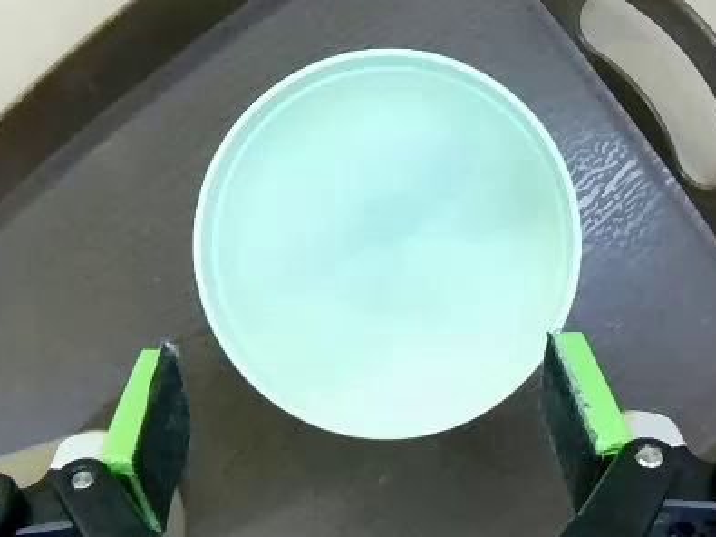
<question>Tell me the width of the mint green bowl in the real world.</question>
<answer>4.5 in.</answer>
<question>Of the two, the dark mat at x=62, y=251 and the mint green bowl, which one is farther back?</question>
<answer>The dark mat.</answer>
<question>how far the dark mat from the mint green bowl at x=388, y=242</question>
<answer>5.9 in.</answer>
